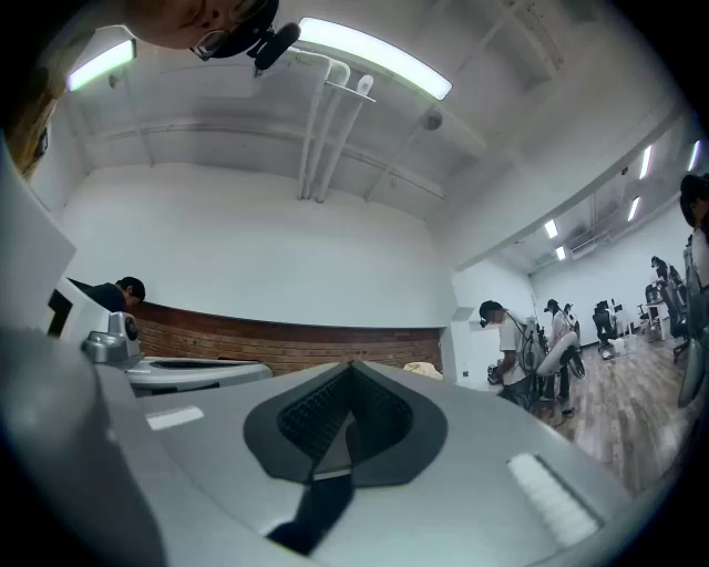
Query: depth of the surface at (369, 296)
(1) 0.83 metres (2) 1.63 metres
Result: (2)
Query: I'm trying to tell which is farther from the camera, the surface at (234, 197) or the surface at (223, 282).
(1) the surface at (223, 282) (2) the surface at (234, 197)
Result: (2)
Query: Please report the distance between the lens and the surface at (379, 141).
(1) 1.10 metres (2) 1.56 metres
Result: (2)
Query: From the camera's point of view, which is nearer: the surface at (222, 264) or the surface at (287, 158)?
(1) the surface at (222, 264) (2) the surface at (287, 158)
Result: (1)
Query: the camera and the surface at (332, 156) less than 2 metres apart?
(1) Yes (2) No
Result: (1)
